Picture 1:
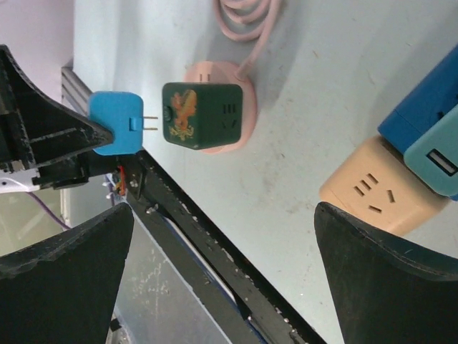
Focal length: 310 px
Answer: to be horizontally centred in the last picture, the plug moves left.
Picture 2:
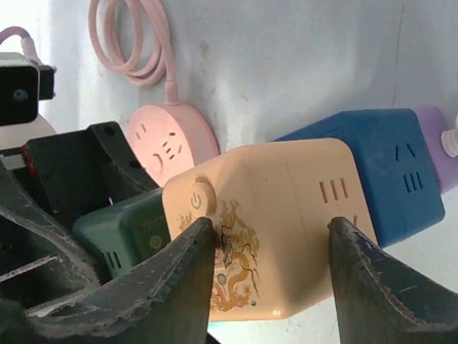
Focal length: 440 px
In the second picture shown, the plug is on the right.
